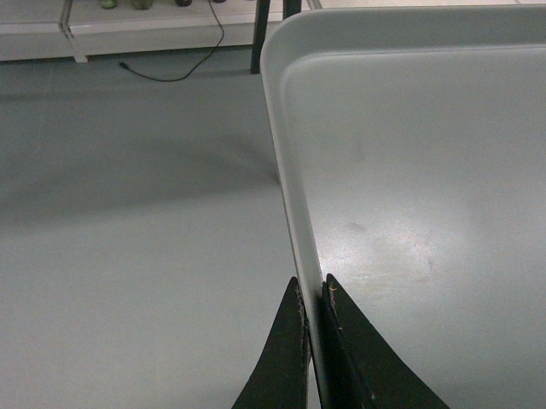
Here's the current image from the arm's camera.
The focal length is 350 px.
What's the 3D distance the surface at (302, 79) to the surface at (80, 14)?
A: 88.2 cm
B: 149.3 cm
C: 252.8 cm
B: 149.3 cm

If I'm looking through this camera, how far away is the surface at (309, 329)?
A: 16.5 cm
B: 30.8 cm
C: 8.8 cm
C: 8.8 cm

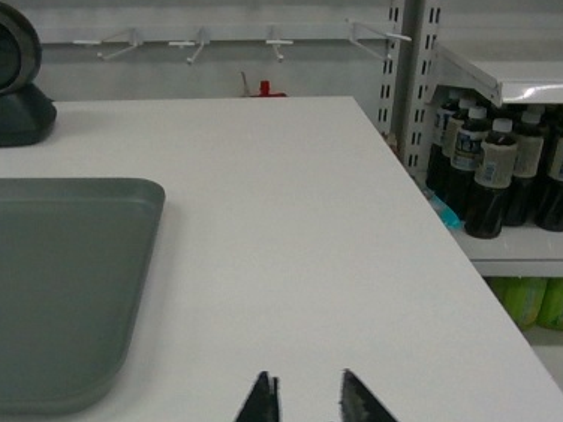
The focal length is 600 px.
What's the 3D distance the surface at (213, 35) to the surface at (160, 244)?
A: 82.2 cm
B: 165.6 cm
A: 82.2 cm

If I'm looking through this camera, how far away is the surface at (559, 273)?
A: 57.7 cm
B: 105.1 cm
C: 31.7 cm
B: 105.1 cm

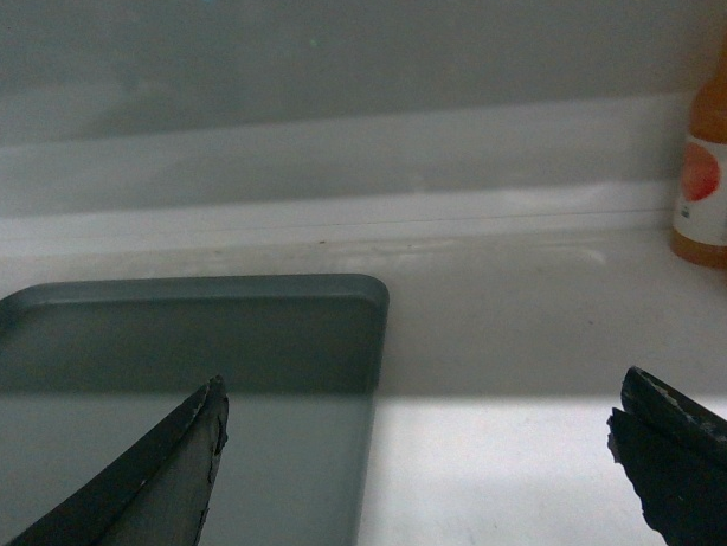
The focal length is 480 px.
What's the 3D distance the orange bottle at (713, 147) to the surface at (24, 325)?
A: 56.7 cm
B: 33.2 cm
C: 19.4 cm
D: 11.4 cm
A: 56.7 cm

If I'm looking through this camera, how far away is the orange bottle at (713, 147)?
A: 18.8 cm
B: 32.7 cm
B: 32.7 cm

